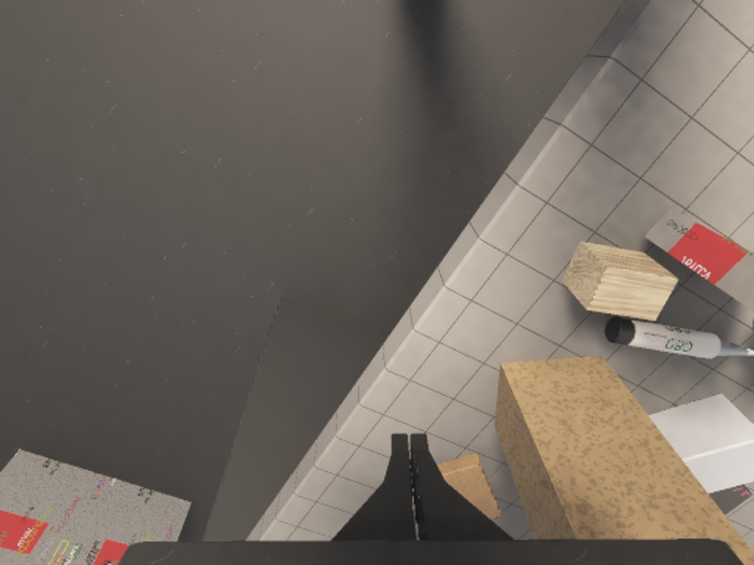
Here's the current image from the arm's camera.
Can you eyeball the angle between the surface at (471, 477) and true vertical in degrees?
90
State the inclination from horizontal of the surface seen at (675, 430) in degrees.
90
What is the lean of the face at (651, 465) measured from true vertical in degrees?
0
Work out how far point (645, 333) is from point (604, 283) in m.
0.067
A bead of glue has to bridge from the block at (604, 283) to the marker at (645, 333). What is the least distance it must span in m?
0.015
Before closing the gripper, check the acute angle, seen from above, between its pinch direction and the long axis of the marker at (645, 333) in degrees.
12
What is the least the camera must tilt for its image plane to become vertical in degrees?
62
